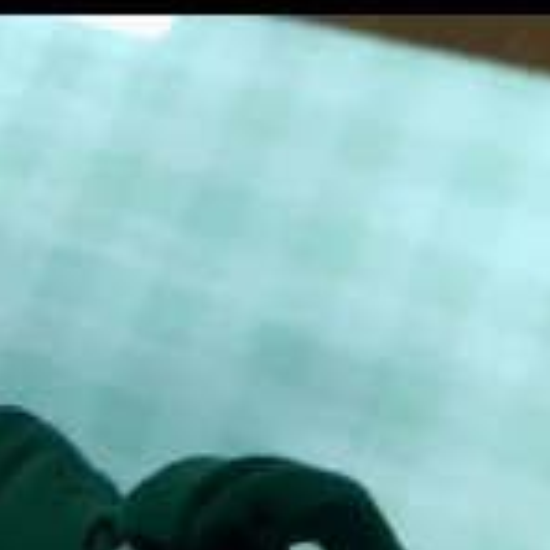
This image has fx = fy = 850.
### Need depth of the spot at (533, 258) from the camera. [cm] No need to be exact.
55 cm.

### Work out how far the spot at (50, 76) is from the spot at (299, 83). [cm] No need to be exact.
19 cm.

### how far the spot at (154, 347) from the spot at (65, 135)
[cm] No need to be exact.
18 cm.

### depth check: the spot at (154, 347) vs the spot at (50, 76), which is farther
The spot at (50, 76).

### If I'm looking through this camera, how far away is the spot at (1, 243), in cm? No need to be exact.
60 cm.

### Depth check: which is nearer the camera, the spot at (65, 135) or the spot at (507, 314)?
The spot at (507, 314).

